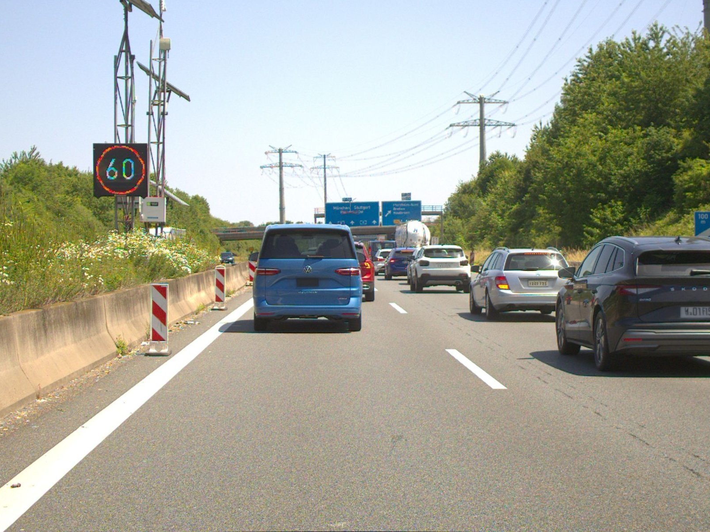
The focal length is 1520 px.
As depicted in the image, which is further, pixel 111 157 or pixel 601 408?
pixel 111 157

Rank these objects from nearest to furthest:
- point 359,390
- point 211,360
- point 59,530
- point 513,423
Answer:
point 59,530
point 513,423
point 359,390
point 211,360

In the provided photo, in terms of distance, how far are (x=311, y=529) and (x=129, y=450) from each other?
324 cm

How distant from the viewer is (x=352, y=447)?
37.3 feet

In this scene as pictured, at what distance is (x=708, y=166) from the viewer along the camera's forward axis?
2900 inches

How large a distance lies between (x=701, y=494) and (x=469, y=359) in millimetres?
10729

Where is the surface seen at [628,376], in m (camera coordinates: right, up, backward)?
(3.16, -1.27, -17.63)

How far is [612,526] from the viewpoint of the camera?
8311 mm

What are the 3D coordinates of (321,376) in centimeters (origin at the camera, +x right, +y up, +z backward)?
(-38, -127, -1760)

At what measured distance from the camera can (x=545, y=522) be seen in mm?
8416

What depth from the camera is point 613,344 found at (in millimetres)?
18185

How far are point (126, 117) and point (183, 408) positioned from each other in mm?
18392

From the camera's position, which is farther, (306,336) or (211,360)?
(306,336)

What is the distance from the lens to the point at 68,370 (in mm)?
15941

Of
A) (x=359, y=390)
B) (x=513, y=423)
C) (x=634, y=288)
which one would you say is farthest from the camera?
(x=634, y=288)

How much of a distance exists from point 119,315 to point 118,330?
29cm

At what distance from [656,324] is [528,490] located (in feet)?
26.2

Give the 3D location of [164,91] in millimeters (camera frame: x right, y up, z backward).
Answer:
(-4606, 4183, -36643)

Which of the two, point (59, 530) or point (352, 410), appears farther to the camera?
point (352, 410)

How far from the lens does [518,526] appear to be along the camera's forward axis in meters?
8.22

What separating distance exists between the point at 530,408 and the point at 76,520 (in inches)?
259

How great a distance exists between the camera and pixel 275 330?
26160 millimetres

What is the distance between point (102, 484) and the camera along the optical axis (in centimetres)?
955
